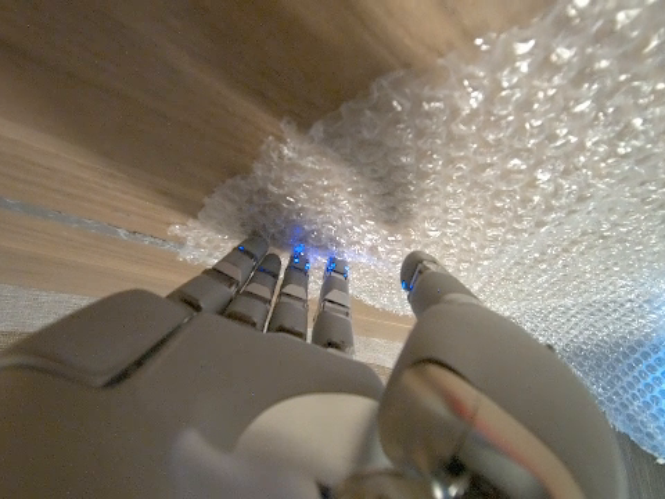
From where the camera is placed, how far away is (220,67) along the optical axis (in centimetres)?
7.3

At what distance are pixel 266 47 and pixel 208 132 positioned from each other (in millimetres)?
32

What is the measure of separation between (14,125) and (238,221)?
7.1cm

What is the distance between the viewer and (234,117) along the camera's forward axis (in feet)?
0.281

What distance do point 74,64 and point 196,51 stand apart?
0.096ft

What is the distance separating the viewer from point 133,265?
0.184 m

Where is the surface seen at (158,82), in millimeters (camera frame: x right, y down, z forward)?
(-43, -38, 76)

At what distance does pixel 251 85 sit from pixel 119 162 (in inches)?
2.26

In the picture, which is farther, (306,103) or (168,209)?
(168,209)

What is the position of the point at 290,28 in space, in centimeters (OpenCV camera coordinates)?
(-0.9, -4.2, 6.6)

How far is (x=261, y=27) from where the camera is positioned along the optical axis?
65 millimetres

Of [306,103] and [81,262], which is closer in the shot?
[306,103]

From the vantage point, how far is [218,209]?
127mm

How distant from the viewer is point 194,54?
70 millimetres

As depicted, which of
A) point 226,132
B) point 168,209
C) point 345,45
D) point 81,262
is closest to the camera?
point 345,45

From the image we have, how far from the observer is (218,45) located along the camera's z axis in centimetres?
6.8

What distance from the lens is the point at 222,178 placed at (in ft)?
0.358
